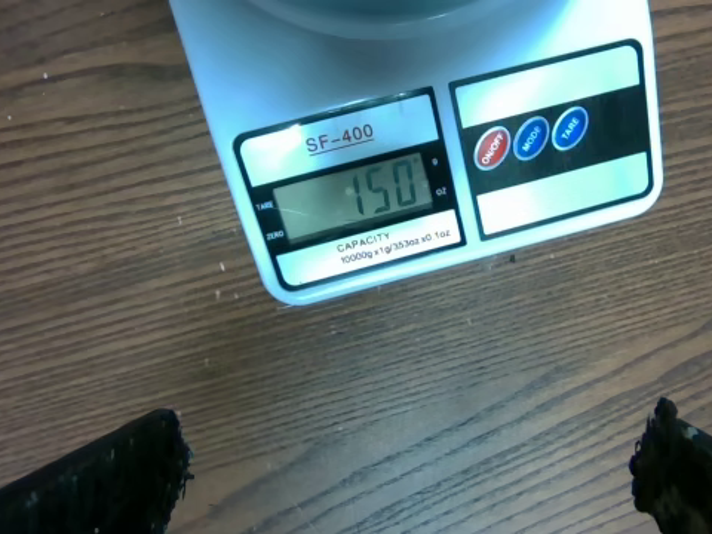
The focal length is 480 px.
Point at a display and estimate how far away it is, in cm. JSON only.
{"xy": [368, 193], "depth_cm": 16.6}
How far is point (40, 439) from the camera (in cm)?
18.6
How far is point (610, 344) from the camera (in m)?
0.204
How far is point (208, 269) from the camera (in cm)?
18.2
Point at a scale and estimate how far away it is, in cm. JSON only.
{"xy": [435, 126], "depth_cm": 16.2}
